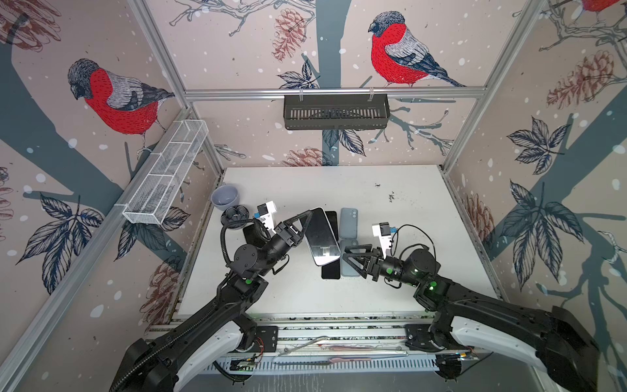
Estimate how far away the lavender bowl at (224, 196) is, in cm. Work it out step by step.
Opposite edges: (211, 201), (237, 192)
Real size: about 11.8 cm
Size in the image = sqrt((237 - 211)^2 + (201 - 192)^2) = 28 px
Focal length: about 240 px
Distance = focal length * real size / size in the image = 240 * 11.8 / 28 = 101.1 cm
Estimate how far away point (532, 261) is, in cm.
75.5
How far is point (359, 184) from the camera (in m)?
1.185
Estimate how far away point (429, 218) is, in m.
1.050
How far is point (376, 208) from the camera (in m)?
1.090
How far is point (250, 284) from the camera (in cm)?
58.4
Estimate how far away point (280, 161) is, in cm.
127.2
